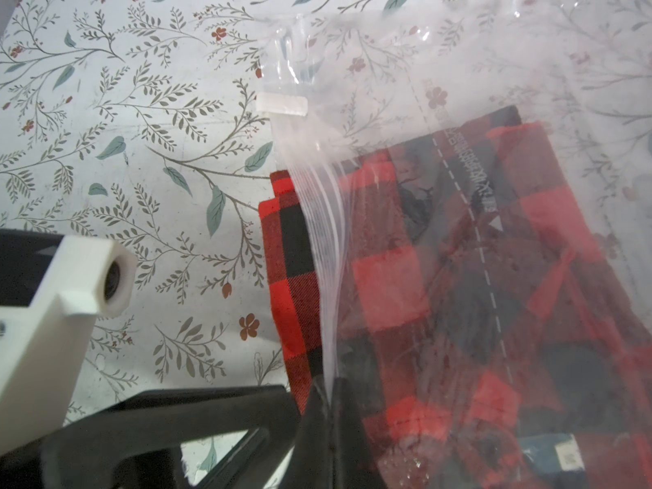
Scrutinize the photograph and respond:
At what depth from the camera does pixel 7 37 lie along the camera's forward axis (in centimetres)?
32.6

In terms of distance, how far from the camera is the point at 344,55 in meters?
0.231

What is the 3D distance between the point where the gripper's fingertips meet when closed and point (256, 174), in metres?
0.175

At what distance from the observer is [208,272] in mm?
216

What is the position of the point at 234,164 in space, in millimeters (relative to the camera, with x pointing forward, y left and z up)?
(231, 76, 63)

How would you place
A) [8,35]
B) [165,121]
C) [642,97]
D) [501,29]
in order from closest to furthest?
[642,97], [501,29], [165,121], [8,35]

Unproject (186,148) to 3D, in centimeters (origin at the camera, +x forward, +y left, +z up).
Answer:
(24.3, 12.3, 8.0)

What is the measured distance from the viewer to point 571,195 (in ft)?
0.563

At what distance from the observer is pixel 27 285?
82 mm

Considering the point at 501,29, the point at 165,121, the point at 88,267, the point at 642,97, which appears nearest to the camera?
the point at 88,267

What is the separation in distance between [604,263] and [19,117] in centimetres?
52.7

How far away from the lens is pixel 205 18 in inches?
10.69

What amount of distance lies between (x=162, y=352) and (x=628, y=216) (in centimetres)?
32.8

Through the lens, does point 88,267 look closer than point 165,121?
Yes

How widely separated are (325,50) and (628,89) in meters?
0.222

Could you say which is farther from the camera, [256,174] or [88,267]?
[256,174]

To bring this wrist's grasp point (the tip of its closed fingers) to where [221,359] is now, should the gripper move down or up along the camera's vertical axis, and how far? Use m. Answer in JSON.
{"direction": "down", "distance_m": 0.028}

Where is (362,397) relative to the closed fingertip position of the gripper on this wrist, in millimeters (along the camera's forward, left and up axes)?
(56, -18, -30)

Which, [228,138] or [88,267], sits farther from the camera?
[228,138]

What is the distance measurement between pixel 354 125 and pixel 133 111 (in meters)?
0.216

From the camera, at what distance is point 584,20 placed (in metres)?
0.197

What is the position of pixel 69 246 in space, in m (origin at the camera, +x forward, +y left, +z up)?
(0.090, 0.083, -0.001)

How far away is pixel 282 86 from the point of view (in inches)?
9.34

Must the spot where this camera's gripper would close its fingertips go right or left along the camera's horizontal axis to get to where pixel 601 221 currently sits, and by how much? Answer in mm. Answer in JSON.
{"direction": "right", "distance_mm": 171}

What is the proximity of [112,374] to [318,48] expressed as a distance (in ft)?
0.982

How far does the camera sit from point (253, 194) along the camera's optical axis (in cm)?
22.1
